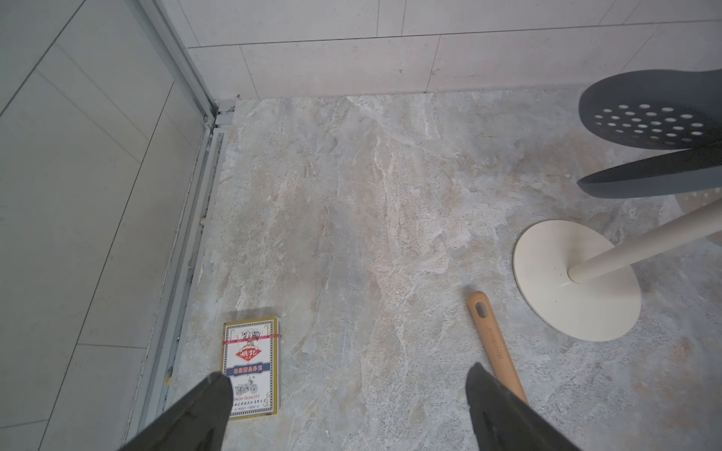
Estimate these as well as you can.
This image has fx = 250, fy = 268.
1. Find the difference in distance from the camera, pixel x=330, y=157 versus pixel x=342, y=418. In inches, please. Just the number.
5.1
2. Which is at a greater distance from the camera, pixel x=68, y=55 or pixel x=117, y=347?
pixel x=117, y=347
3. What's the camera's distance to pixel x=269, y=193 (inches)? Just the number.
14.2
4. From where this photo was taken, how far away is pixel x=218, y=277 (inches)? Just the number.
12.4
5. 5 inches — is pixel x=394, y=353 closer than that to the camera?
no
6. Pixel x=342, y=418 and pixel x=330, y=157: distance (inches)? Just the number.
12.3
